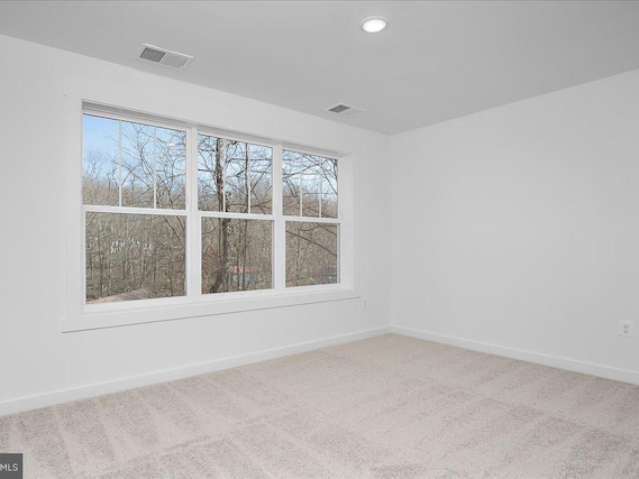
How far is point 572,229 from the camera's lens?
369 centimetres

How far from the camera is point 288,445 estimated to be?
224 cm

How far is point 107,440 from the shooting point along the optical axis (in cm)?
225

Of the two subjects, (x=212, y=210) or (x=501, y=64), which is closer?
(x=501, y=64)

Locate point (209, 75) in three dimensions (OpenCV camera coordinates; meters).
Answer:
(-0.90, -1.34, 3.29)

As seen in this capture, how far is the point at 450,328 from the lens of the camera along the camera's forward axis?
459 cm

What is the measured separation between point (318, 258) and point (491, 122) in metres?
2.32

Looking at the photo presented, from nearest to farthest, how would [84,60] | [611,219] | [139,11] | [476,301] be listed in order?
1. [139,11]
2. [84,60]
3. [611,219]
4. [476,301]

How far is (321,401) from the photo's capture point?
2.89 m

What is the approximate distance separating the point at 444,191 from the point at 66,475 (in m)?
4.18

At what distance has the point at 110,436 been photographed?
7.51ft

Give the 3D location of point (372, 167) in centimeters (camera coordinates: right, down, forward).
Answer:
(64, -88, 500)

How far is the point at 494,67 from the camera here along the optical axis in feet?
10.6

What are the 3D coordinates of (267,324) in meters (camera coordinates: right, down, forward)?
(-0.51, 0.83, 3.94)

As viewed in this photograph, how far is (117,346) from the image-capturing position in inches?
119

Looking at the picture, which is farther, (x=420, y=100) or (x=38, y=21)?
(x=420, y=100)

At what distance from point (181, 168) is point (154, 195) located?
0.35 m

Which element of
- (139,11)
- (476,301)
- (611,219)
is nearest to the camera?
(139,11)

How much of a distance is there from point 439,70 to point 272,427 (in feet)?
9.52

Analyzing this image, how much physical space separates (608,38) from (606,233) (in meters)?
1.55

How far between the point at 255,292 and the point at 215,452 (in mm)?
1980

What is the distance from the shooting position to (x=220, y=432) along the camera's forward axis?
7.78 feet

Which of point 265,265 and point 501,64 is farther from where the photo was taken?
point 265,265
